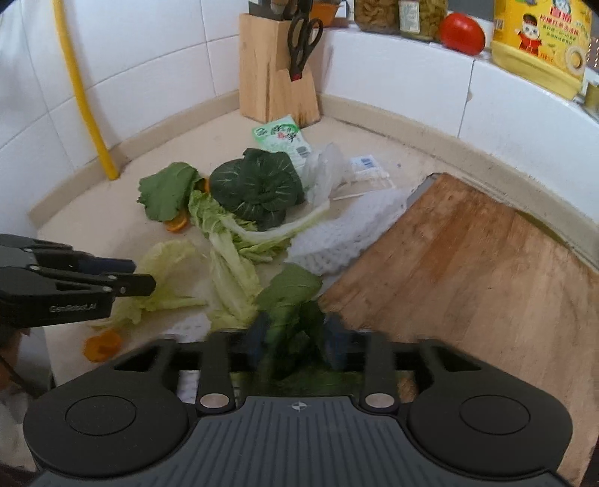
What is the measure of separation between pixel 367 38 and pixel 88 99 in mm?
476

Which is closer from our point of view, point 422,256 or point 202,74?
point 422,256

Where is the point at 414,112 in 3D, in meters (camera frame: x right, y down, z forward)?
(0.180, -0.222, 0.367)

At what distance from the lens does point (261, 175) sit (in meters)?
0.28

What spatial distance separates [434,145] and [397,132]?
66 mm

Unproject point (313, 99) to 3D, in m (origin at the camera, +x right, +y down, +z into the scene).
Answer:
(0.025, -0.273, 0.434)

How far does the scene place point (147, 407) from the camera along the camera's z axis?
0.164ft

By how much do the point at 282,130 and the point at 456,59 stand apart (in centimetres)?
28.6

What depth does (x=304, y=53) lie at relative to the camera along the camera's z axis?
1.169 ft

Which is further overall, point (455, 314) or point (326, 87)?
point (326, 87)

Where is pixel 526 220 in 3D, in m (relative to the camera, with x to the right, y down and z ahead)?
(0.266, -0.042, 0.246)

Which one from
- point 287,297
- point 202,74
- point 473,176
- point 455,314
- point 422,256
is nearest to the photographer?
point 287,297

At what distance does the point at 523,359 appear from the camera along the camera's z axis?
15.4 cm

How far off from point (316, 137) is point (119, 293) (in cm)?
37.4

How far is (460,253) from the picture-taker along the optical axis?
0.738 feet

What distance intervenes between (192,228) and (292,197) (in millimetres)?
118

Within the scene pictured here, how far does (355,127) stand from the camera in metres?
0.45

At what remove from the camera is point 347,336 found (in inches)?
3.80

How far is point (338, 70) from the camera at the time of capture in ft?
1.35

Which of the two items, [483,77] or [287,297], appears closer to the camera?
[287,297]

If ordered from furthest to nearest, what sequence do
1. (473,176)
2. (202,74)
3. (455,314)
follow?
(202,74), (473,176), (455,314)

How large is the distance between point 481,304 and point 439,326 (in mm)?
47

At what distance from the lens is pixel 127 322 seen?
8.70 inches
